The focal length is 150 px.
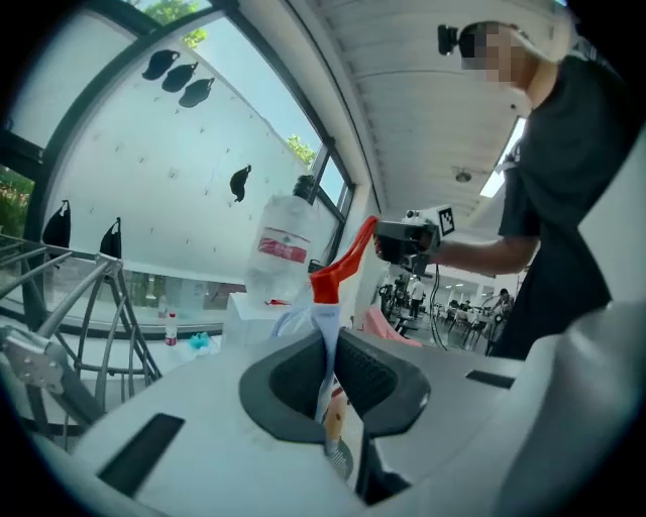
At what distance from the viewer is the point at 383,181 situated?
2400mm

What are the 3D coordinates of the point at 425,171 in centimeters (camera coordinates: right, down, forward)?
(144.3, -124.6, 183.9)

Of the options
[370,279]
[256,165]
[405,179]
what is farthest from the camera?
[405,179]

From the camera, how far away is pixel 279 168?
113.5 cm

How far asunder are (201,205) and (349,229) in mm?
1834

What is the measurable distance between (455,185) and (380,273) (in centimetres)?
185.0

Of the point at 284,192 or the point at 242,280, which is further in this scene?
the point at 284,192

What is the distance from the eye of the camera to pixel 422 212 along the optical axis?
28.2 centimetres

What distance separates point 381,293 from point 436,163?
1967 mm

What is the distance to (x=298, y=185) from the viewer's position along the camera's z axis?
668mm

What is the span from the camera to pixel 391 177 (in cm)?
225.8

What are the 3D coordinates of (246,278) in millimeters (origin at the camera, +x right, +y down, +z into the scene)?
(-312, 87, 547)

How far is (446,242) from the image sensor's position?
298 mm

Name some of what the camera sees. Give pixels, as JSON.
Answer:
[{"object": "cloth", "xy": [325, 293]}]

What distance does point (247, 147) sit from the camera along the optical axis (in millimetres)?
855

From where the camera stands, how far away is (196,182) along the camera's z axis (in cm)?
65.5

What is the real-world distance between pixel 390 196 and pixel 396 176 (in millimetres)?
619

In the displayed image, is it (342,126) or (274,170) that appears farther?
(342,126)
